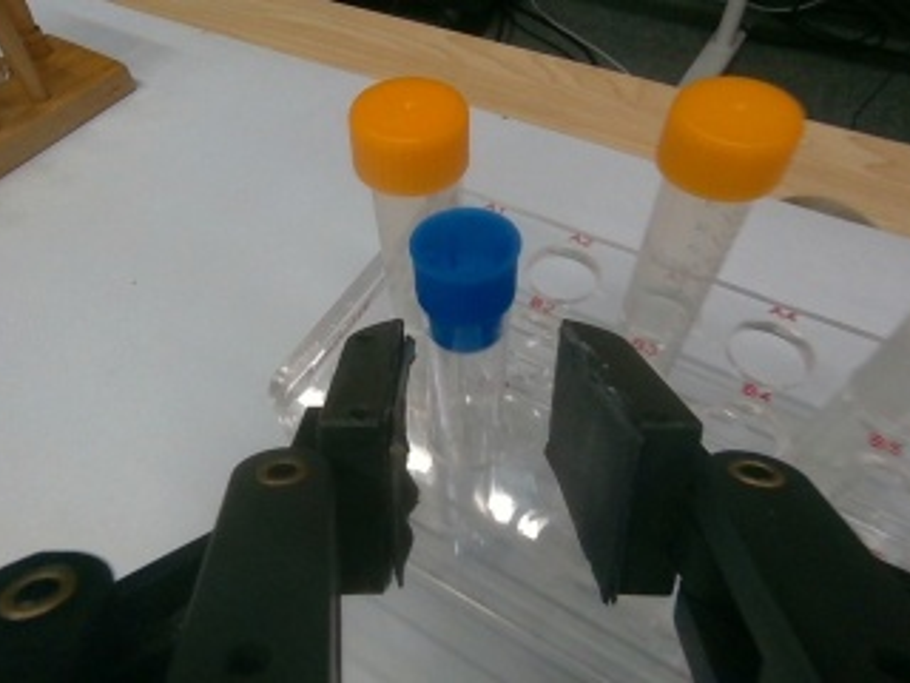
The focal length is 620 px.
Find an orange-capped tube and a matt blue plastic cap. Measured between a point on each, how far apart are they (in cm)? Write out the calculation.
Orange-capped tube: at (737, 120), depth ≈ 9.8 cm
Matt blue plastic cap: at (464, 246), depth ≈ 9.0 cm
Difference in the image plane ≈ 4.9 cm
Depth difference = 9.8 - 9.0 = 0.8 cm
Straight-line distance = √(difference in the image plane² + depth difference²) = √(4.9² + 0.8²) = 5.0 cm
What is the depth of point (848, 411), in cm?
12.2
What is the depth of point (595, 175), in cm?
27.5
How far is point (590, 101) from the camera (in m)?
0.343
